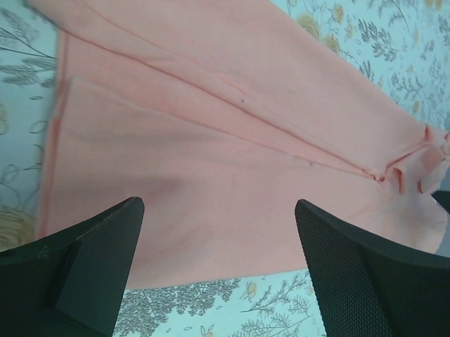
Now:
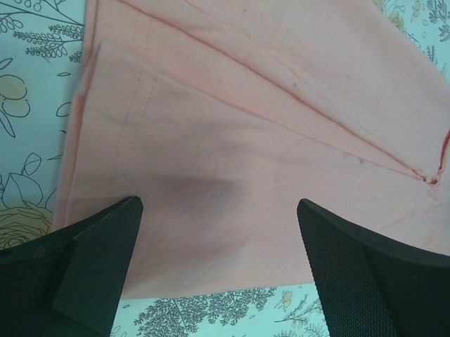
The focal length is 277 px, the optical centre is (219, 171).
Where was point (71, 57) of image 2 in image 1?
[42, 84]
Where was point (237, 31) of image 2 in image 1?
[187, 57]
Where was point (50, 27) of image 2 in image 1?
[23, 60]
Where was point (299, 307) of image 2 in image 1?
[264, 297]
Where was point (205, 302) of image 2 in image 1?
[173, 294]
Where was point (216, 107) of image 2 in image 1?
[173, 121]
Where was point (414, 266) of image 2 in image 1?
on the gripper
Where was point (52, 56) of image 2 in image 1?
[25, 83]
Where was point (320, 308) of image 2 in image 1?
[284, 298]
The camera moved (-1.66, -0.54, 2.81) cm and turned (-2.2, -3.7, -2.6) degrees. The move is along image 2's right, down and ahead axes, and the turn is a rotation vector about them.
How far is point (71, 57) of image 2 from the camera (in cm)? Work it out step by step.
Same point in image 1: (42, 84)
Lens distortion: small
With the camera's turn undone = (42, 84) rotated by (2.2, 3.7, 2.6) degrees = (68, 68)
Parallax in y = 68 − 57 = 11 px
Pixels from centre = 68 − 171 = -103 px
Depth = (focal length × move down − pixels from centre × move ahead) ÷ parallax = (277 × (-0.54) − (-103) × 2.81) ÷ 11 = (-149.58 − (-289.43)) ÷ 11 = 139.85 ÷ 11 = 12.7 cm
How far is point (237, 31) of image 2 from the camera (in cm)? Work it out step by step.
Same point in image 1: (187, 57)
Lens distortion: small
With the camera's turn undone = (187, 57) rotated by (2.2, 3.7, 2.6) degrees = (210, 44)
Parallax in x = 210 − 237 = -27 px
Pixels from centre = 210 − 219 = -9 px
Depth = (focal length × move right − pixels from centre × move ahead) ÷ parallax = (277 × (-1.66) − (-9) × 2.81) ÷ (-27) = (-459.82 − (-25.29)) ÷ (-27) = -434.53 ÷ (-27) = 16.1 cm
